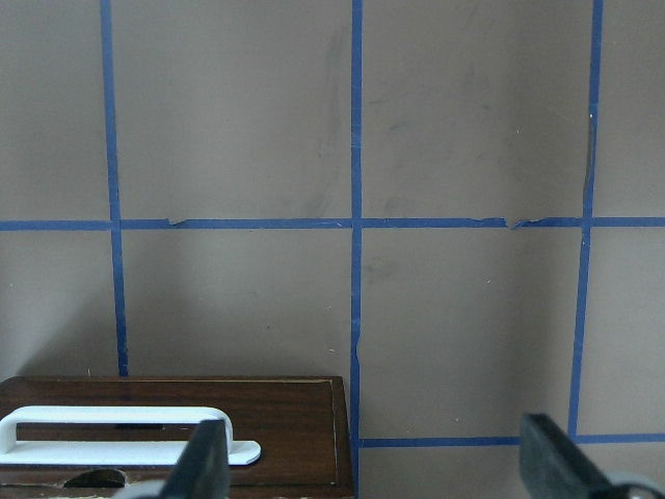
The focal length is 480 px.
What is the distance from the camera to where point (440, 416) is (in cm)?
52.1

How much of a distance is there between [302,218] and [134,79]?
21.4 cm

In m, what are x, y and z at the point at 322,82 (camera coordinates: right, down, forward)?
(-0.016, -0.162, 0.475)

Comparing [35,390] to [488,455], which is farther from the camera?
[488,455]

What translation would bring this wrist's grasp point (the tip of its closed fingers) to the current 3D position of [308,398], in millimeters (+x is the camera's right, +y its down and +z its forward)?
(-40, 84, 296)

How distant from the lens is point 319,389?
0.478 meters

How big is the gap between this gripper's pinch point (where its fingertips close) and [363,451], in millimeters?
400

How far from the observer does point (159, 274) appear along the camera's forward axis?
0.495 m

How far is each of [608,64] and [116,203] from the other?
0.513 m

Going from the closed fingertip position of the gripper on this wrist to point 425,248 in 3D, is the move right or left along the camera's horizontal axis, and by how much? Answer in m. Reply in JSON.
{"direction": "right", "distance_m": 0.079}

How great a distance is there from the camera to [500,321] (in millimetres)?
510

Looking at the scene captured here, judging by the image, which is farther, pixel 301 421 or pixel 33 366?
pixel 33 366

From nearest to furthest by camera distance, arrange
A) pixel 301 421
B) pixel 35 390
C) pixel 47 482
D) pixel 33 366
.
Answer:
pixel 47 482 → pixel 301 421 → pixel 35 390 → pixel 33 366

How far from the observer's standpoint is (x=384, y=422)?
20.49 inches

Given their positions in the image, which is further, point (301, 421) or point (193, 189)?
point (193, 189)

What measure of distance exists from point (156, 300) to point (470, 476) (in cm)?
39.0

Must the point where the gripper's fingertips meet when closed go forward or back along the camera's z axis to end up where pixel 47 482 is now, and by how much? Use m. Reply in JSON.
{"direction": "forward", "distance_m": 0.162}

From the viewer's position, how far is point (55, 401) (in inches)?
17.55

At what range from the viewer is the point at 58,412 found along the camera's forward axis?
0.340 m

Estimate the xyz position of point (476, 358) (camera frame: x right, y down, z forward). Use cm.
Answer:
(14.8, 11.9, 51.4)

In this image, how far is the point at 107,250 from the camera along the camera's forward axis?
1.611 feet

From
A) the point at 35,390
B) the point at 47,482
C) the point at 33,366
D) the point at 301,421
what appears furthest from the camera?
the point at 33,366

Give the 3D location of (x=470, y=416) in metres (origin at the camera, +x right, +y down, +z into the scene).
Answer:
(0.143, 0.185, 0.522)

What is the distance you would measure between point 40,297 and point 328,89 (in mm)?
366

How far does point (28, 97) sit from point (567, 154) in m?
0.543

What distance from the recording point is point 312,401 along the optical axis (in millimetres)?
451

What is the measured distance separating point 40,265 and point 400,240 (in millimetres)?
372
